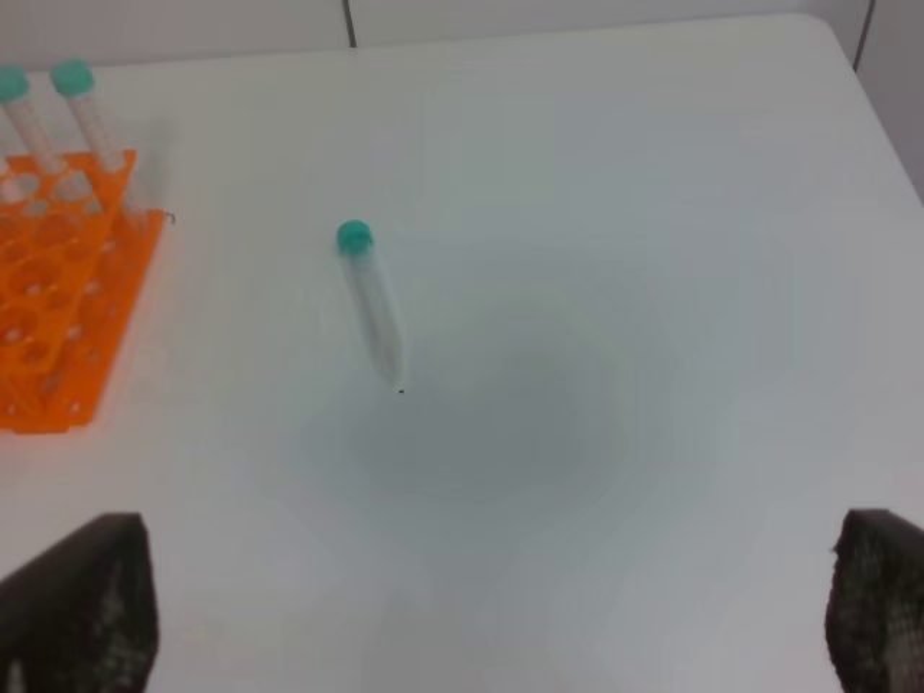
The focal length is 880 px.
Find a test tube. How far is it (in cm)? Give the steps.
Location: (354, 237)
Edges: (357, 308), (390, 298)
Span in pixels = √((390 - 357)² + (308 - 298)²) = 34 px
Actual span ≈ 2.0 cm
Depth = focal length · actual span / span in pixels = 880 · 2.0 / 34 = 51.8 cm
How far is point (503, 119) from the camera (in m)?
0.625
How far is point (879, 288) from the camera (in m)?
0.500
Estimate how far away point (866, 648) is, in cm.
11.7
